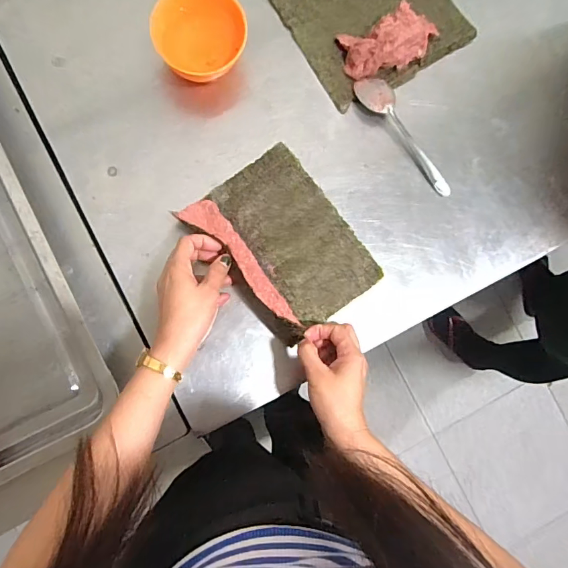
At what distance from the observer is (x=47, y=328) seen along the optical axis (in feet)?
1.507

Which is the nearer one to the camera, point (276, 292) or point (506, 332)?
point (276, 292)

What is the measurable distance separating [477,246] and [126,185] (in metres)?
0.424

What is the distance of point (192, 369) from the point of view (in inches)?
18.40

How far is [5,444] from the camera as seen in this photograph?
445 mm

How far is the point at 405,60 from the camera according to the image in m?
0.546

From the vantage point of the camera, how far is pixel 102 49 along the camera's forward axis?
0.508 m

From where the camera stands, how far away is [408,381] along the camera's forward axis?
132.1 centimetres

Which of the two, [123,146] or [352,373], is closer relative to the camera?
[352,373]

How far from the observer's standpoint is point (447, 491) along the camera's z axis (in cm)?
129.6

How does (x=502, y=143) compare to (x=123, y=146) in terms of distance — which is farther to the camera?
(x=502, y=143)

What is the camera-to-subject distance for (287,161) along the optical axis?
0.517 meters

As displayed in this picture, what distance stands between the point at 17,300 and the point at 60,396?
120 mm

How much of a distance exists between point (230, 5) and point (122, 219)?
0.873ft

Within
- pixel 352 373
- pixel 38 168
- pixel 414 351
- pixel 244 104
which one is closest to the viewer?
pixel 352 373

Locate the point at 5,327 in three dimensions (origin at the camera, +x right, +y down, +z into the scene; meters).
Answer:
(-0.318, 0.050, 0.465)

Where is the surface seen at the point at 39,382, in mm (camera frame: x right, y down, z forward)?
(-277, 112, 461)

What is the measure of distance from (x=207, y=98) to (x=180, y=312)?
0.287 metres

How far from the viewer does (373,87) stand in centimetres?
53.0

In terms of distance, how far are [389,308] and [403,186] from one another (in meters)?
0.148

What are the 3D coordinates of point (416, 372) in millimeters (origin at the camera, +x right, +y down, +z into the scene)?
(399, 271, 1326)

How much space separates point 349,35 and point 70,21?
1.095ft

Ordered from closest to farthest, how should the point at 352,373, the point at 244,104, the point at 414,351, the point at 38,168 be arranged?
the point at 352,373
the point at 38,168
the point at 244,104
the point at 414,351
